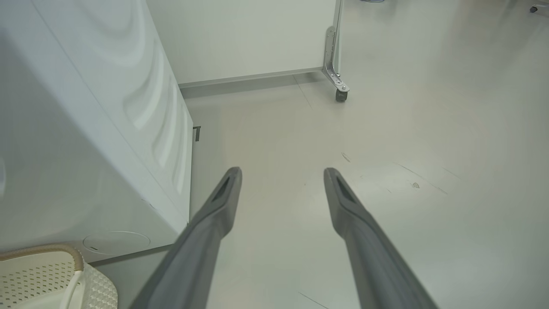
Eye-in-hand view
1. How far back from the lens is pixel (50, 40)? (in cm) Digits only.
18.0
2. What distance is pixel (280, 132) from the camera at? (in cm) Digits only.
69.5
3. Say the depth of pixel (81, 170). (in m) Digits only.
0.241
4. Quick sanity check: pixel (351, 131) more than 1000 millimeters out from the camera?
No
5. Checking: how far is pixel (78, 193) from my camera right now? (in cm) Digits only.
26.5
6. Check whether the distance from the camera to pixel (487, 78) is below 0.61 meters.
No
